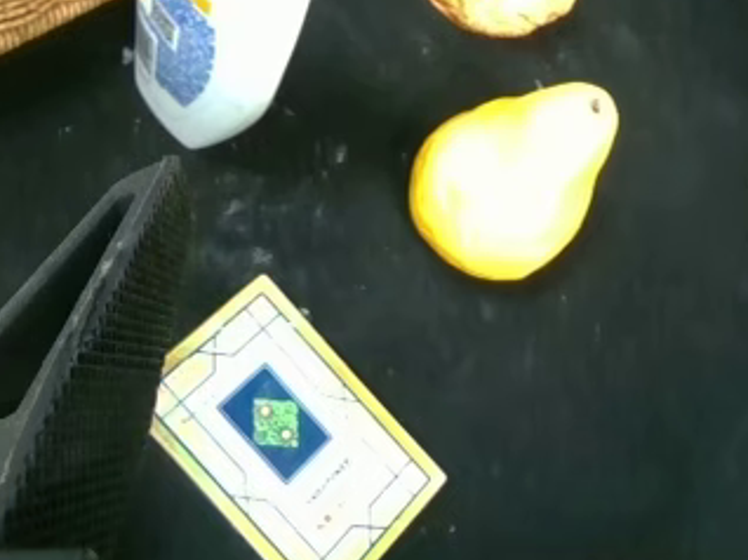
> Which way should the camera pan to bring the pear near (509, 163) to the middle of the frame: left or right?
right
> Which thirds line would the pear have to cross the centre of the frame to reach: right or left?
left
